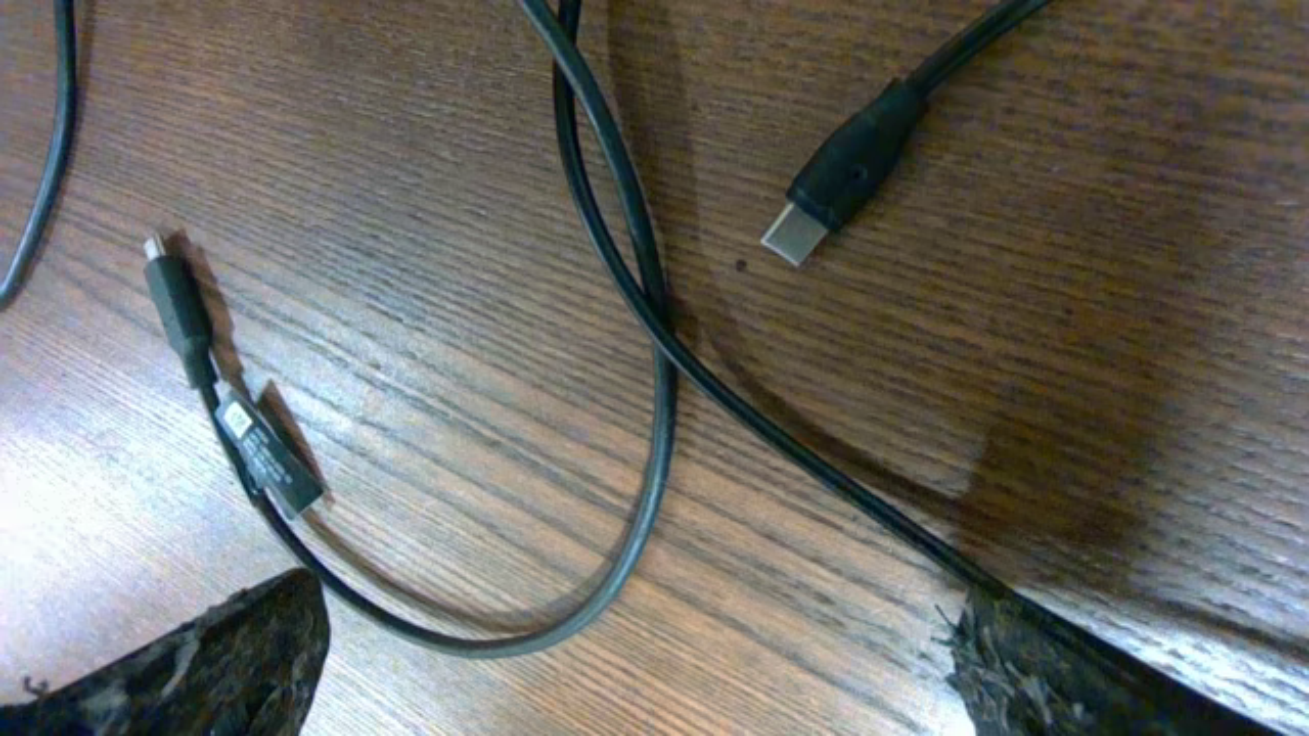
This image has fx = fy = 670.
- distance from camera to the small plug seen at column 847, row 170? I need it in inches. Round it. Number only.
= 4
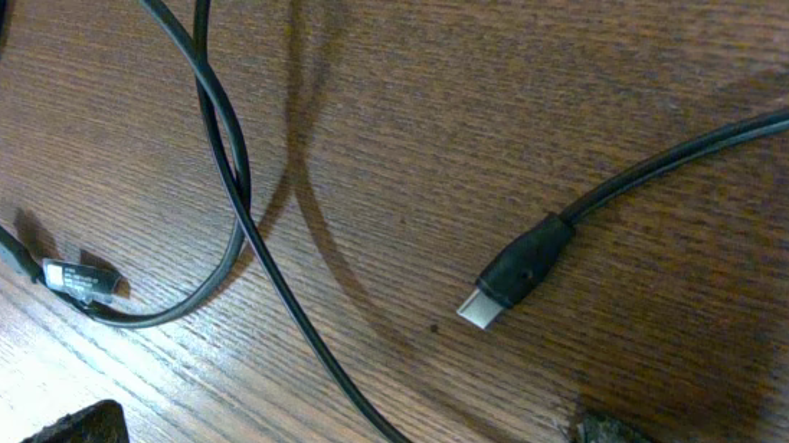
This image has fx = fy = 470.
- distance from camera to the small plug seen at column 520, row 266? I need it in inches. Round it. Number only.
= 4
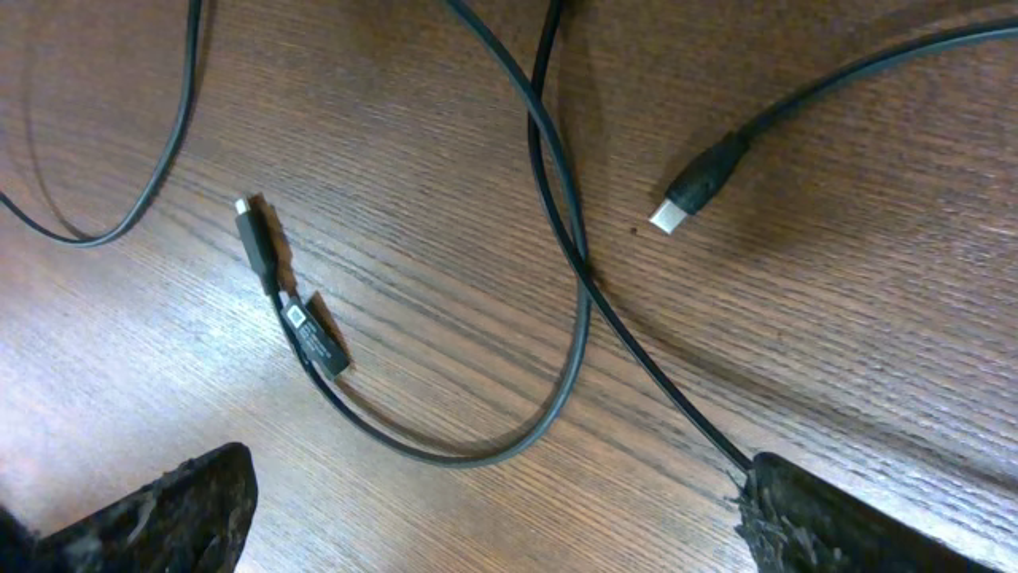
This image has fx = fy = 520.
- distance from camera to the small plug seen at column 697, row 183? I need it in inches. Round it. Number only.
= 5
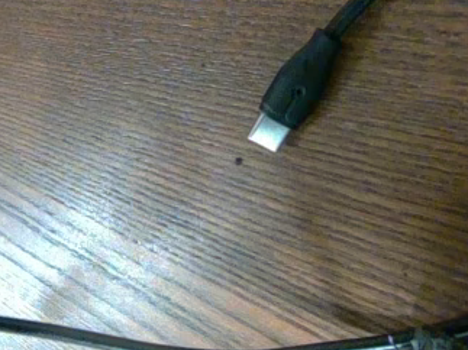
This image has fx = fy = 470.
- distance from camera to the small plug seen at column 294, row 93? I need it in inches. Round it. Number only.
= 4
